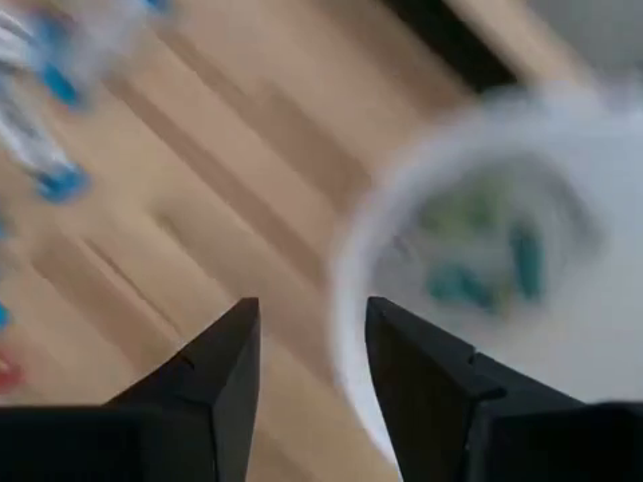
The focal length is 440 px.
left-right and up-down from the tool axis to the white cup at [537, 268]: Right 13.1cm and down 4.2cm
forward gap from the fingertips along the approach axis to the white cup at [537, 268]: 12.2cm
